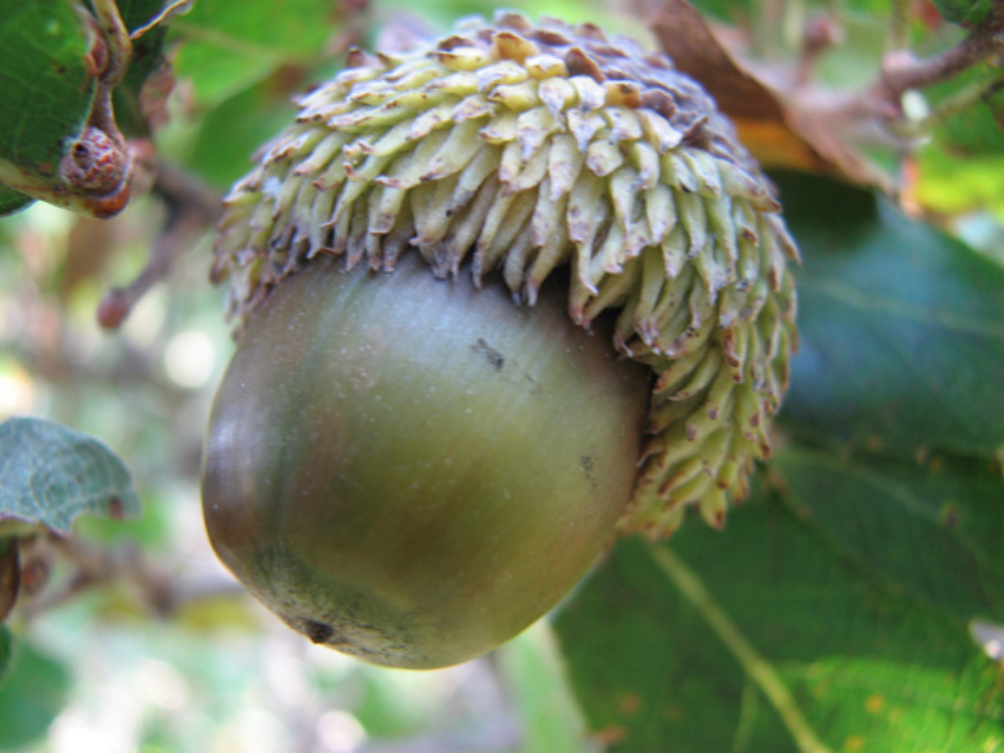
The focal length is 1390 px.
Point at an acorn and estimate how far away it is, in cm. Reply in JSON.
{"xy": [489, 335], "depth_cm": 6.2}
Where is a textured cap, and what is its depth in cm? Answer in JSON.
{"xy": [549, 204], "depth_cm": 6.3}
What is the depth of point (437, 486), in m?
0.060
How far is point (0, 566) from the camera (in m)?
0.071
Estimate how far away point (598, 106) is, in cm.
6.5
